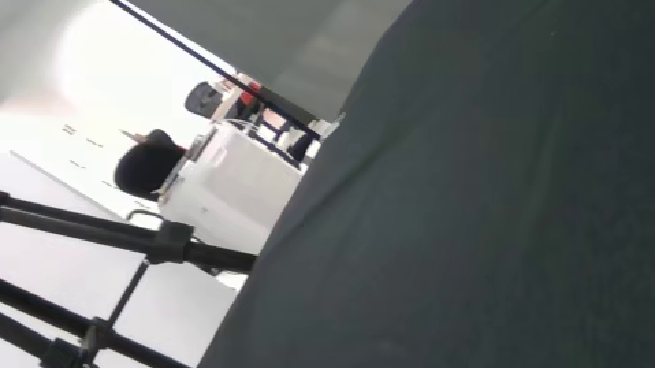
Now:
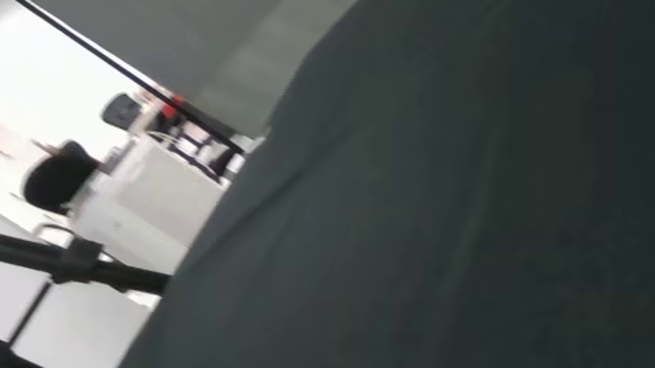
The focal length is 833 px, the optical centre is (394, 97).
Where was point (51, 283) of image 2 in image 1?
[147, 264]
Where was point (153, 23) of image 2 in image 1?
[231, 14]
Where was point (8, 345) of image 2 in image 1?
[110, 324]
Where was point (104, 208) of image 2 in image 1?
[191, 193]
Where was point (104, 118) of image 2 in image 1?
[187, 106]
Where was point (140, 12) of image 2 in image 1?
[218, 4]
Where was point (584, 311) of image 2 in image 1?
[636, 280]
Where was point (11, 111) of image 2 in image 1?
[100, 102]
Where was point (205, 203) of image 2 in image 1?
[285, 187]
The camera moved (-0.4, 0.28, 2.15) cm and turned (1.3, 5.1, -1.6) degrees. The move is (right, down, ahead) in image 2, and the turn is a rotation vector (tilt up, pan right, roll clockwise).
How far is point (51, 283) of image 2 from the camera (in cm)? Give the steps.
Match in image 1: (147, 264)
Lens distortion: small
With the camera's turn undone = (147, 264) rotated by (-1.3, -5.1, 1.6) degrees = (57, 281)
Parallax in x = 57 - 51 = 6 px, too small to triangulate
Depth ≈ 76.6 cm
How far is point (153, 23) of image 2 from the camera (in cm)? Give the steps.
Match in image 1: (231, 14)
Lens distortion: small
With the camera's turn undone = (231, 14) rotated by (-1.3, -5.1, 1.6) degrees = (155, 26)
Parallax in y = 26 - 23 = 3 px, too small to triangulate
Depth ≈ 235.9 cm
